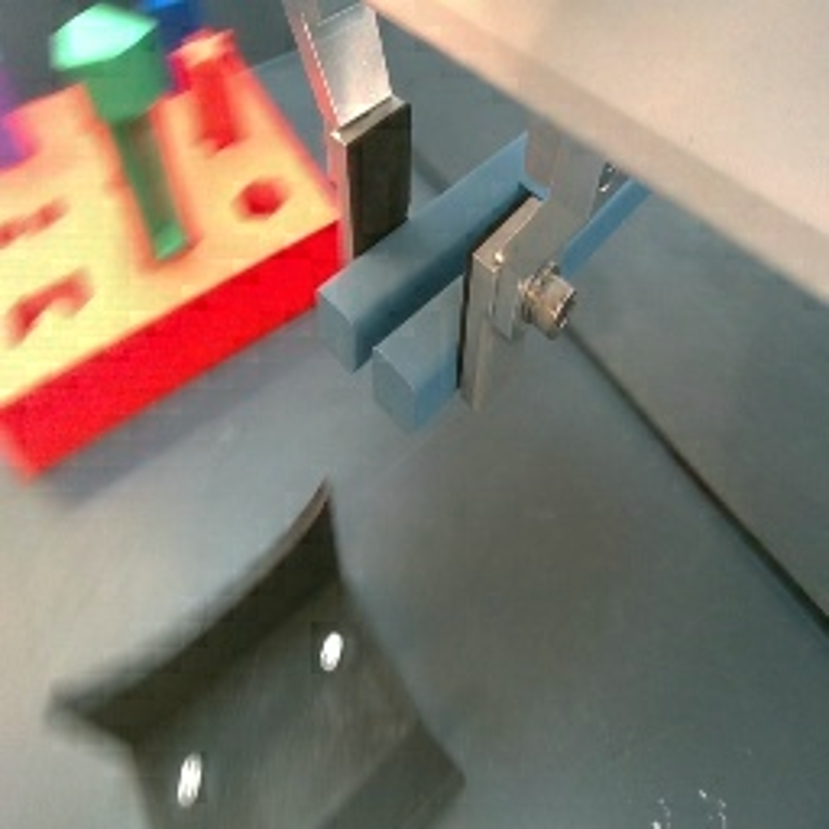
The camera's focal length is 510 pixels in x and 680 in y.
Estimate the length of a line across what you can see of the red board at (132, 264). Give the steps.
Actual span ≈ 22.9 cm
Edge pixels: (34, 105), (197, 370)
Span in the image = √((197 - 34)² + (370 - 105)²) = 311 px
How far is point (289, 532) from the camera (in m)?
0.23
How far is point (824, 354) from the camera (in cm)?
27.4
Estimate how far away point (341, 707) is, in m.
0.25
